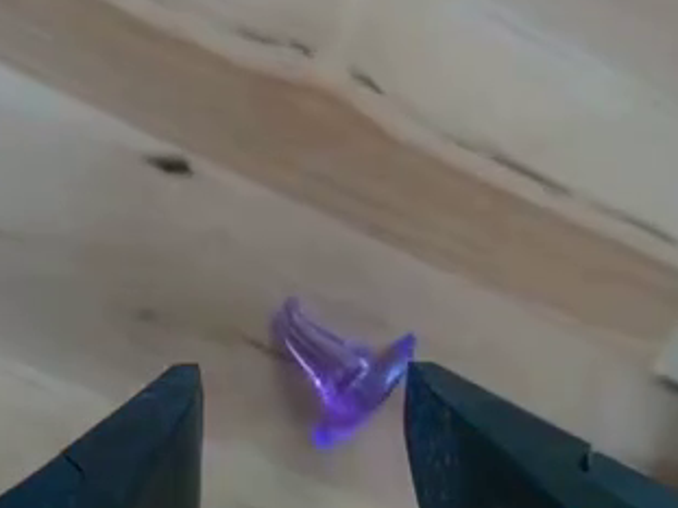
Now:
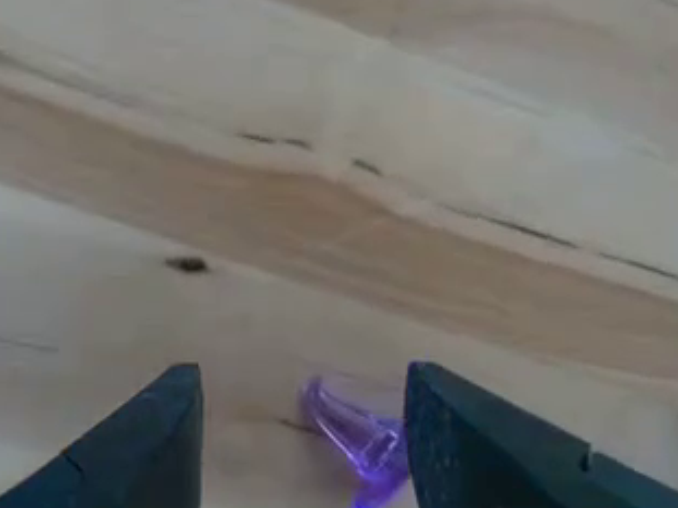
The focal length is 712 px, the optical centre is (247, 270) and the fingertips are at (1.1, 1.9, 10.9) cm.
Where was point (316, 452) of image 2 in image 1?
[285, 377]
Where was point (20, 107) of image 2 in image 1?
out of view
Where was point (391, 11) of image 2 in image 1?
out of view
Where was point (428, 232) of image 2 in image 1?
[423, 160]
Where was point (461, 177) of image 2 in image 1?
[464, 107]
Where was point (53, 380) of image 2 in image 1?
[17, 274]
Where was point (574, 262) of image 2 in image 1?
[567, 210]
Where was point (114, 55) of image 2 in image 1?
out of view
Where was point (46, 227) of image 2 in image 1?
[29, 110]
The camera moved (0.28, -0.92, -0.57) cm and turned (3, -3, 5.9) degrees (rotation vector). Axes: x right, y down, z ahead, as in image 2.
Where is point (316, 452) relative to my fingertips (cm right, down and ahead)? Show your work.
Same point in image 1: (285, 377)
Lens distortion: small
Without the rotation = (285, 377) rotated by (-3, 3, -5.9) degrees = (336, 409)
Disparity in y = 409 - 452 = -43 px
Pixels from centre = 409 - 270 = 139 px
Depth = (focal length * move down - pixels from centre * move ahead) / disparity = (712 * (-0.92) - 139 * (-0.57)) / (-43) = (-655.04 - (-79.23)) / (-43) = -575.81 / (-43) = 13.4 cm
Right of the camera = (x - centre x) * depth / focal length = (316 - 247) * 13.4 / 712 = 1.3 cm
Down from the camera = (y - centre y) * depth / focal length = (452 - 270) * 13.4 / 712 = 3.4 cm
Offset = (right, down, depth) - fingertips = (1.3, 3.4, 13.4) - (1.1, 1.9, 10.9) = (0.2, 1.5, 2.5) cm
If I closed now, would that point be between the fingertips? no
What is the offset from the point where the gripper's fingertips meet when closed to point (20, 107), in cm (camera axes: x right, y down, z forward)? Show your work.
Same point in image 1: out of view, so can't triangulate
Depth by eye: about 12.1 cm
Right of the camera = (x - centre x) * depth / focal length = (20 - 247) * 12.1 / 712 = -3.9 cm
Down from the camera = (y - centre y) * depth / focal length = (107 - 270) * 12.1 / 712 = -2.8 cm
Offset = (right, down, depth) - fingertips = (-3.9, -2.8, 12.1) - (1.1, 1.9, 10.9) = (-5.0, -4.7, 1.2) cm
If I closed now, would that point be between the fingertips? no
